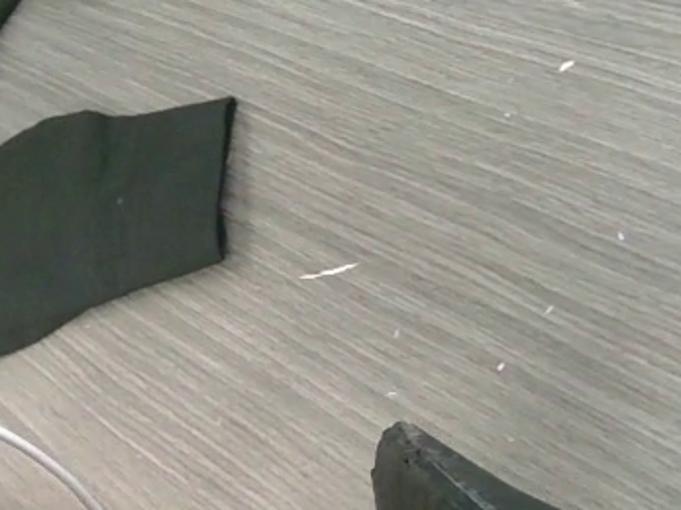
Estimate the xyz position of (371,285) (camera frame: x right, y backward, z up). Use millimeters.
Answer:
(12, -361, -13)

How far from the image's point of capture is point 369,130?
38.7 cm

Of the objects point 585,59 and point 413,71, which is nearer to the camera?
point 585,59

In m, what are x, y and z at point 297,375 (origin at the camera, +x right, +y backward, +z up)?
(-0.019, -0.358, -0.051)

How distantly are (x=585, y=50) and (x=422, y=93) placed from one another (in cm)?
6.5

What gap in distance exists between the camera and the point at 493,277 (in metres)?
0.344

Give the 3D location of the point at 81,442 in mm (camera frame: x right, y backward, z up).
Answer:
(-123, -385, -89)

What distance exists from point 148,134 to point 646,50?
223 mm

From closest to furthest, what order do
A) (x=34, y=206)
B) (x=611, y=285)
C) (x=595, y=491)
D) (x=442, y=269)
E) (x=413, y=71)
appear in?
1. (x=595, y=491)
2. (x=611, y=285)
3. (x=442, y=269)
4. (x=413, y=71)
5. (x=34, y=206)

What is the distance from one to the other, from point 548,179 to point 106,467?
0.226 m

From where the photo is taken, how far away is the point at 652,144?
13.42 inches

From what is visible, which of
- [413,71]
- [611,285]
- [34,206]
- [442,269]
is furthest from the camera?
[34,206]

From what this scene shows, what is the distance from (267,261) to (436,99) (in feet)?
0.327

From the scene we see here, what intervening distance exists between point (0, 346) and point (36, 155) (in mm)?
105

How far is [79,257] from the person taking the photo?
1.347 feet

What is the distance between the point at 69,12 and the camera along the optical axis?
490 millimetres

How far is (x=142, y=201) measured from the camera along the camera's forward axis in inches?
15.98

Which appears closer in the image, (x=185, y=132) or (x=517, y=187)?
(x=517, y=187)

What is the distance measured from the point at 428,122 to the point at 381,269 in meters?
0.067

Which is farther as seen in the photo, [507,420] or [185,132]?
[185,132]

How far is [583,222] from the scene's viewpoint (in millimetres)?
339

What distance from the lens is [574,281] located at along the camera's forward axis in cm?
33.2

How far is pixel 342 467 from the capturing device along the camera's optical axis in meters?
0.337
